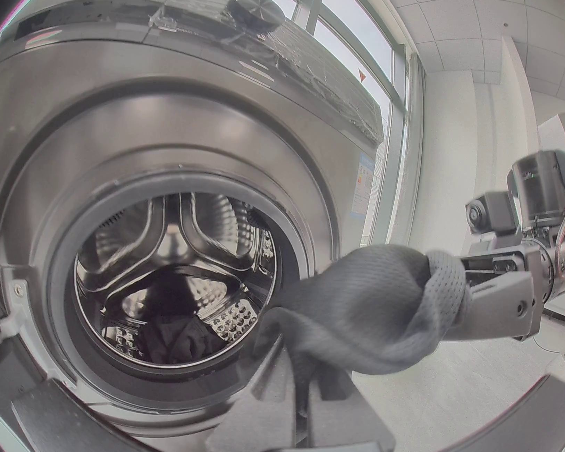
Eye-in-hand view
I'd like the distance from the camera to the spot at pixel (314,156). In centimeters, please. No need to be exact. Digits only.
22
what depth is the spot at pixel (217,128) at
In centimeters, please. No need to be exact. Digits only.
15
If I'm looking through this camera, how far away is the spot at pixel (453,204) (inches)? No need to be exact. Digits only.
63
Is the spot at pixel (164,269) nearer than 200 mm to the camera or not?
No.
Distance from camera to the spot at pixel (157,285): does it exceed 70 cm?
No.
